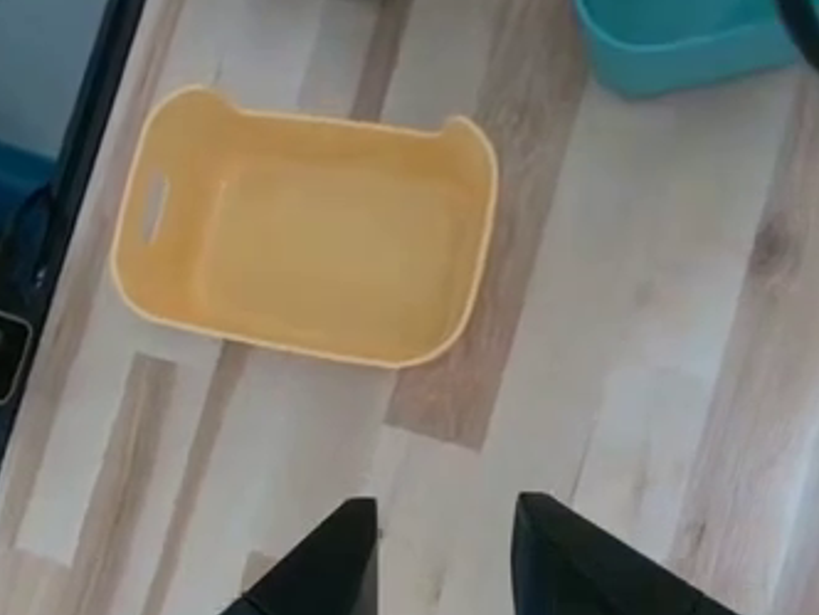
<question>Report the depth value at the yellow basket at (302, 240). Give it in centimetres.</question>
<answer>Its depth is about 38.7 centimetres.</answer>
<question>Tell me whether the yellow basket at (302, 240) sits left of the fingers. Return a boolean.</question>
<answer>True</answer>
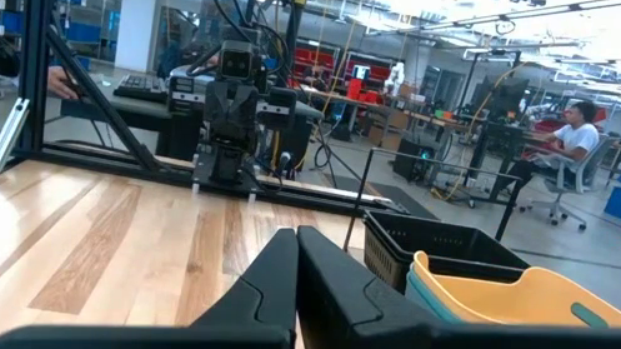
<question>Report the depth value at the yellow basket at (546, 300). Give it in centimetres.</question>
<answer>Its depth is about 36.1 centimetres.</answer>
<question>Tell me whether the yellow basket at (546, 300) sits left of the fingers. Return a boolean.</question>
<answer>False</answer>
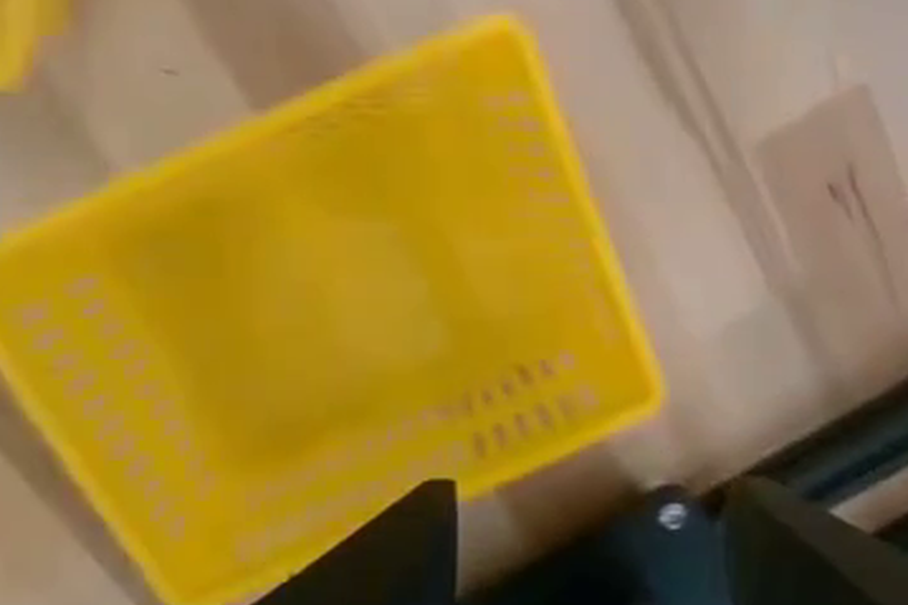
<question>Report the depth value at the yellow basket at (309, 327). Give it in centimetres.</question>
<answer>Its depth is about 27.1 centimetres.</answer>
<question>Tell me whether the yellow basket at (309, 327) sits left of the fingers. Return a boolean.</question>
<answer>True</answer>
